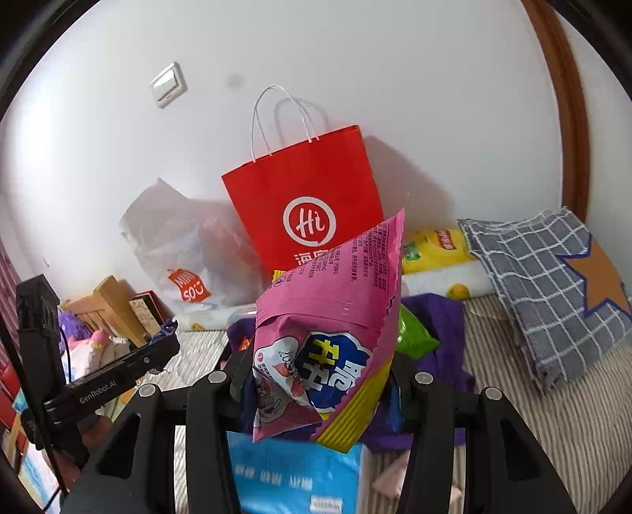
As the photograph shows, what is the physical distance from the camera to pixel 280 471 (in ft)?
0.512

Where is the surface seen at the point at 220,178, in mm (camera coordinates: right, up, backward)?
(-211, 190, -454)

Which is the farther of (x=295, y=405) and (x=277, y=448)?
(x=277, y=448)

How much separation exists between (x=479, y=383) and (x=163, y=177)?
2.327 feet

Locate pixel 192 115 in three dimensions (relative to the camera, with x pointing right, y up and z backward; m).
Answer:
(-0.264, 0.315, -0.373)

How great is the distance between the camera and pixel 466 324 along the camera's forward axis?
0.296 meters

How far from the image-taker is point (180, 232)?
15.03 inches

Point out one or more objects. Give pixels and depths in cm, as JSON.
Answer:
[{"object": "pink snack bag", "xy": [328, 316], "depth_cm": 7.3}]

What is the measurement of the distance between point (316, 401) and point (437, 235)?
423mm

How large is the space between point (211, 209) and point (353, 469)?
1.734 ft

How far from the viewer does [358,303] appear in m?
0.074

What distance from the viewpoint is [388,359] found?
0.242 ft

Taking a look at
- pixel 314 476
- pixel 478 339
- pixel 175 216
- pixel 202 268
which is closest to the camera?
pixel 314 476

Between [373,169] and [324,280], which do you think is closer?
[324,280]

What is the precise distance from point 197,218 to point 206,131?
183mm

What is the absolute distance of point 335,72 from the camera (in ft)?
1.015

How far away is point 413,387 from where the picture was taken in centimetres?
6.9

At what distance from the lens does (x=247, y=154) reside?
41.7 centimetres
